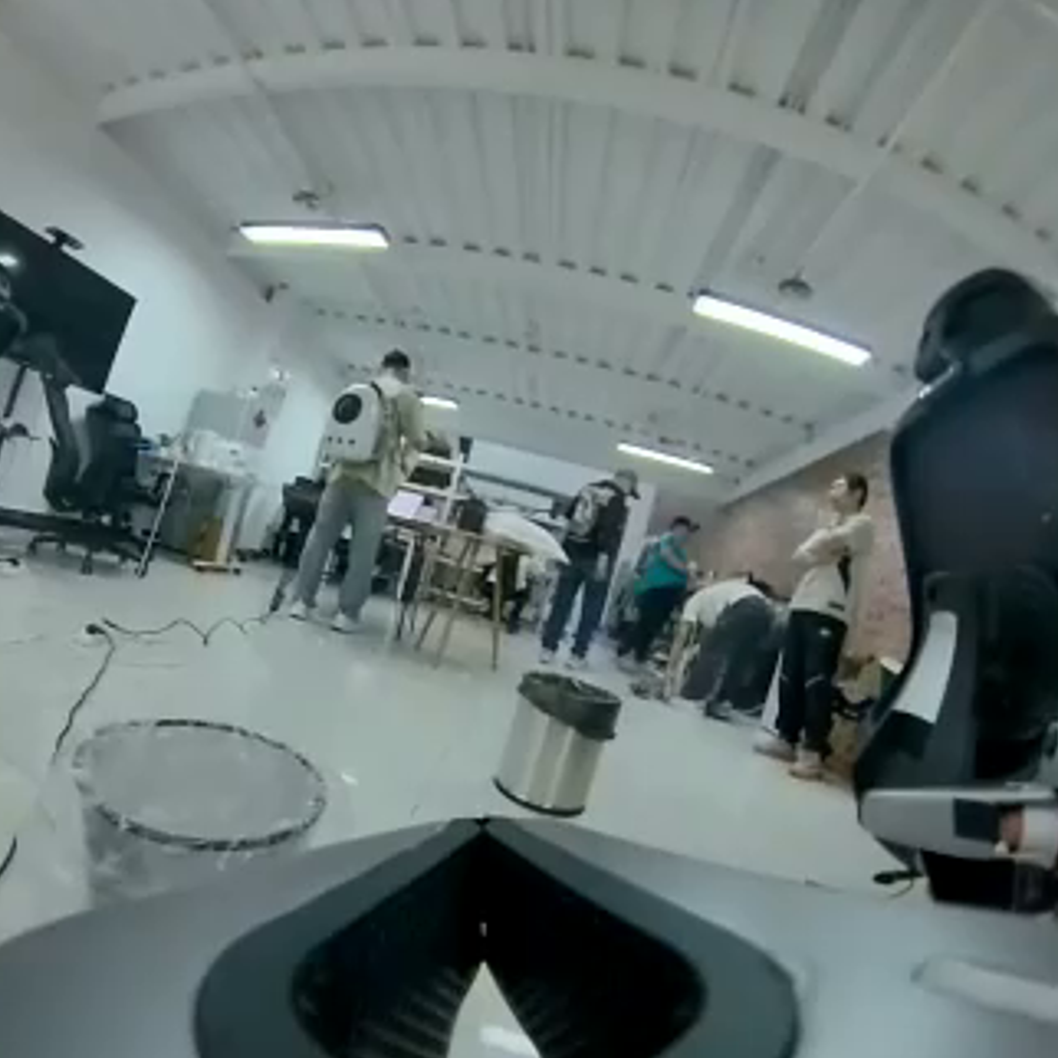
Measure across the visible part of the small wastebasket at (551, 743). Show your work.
Physical size ≈ 22.4 cm
Edge pixels: (510, 732), (598, 756)
Size in the image = sqrt((598 - 510)^2 + (756 - 732)^2) = 91 px
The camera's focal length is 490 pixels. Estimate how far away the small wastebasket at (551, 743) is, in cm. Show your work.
Distance = focal length * physical size / size in the image = 490 * 22.4 / 91 = 120.6 cm
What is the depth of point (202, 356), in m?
3.85
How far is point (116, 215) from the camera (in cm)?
251.4
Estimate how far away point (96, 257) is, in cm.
252.1
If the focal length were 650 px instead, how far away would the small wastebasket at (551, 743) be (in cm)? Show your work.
Distance = focal length * physical size / size in the image = 650 * 22.4 / 91 = 160.0 cm
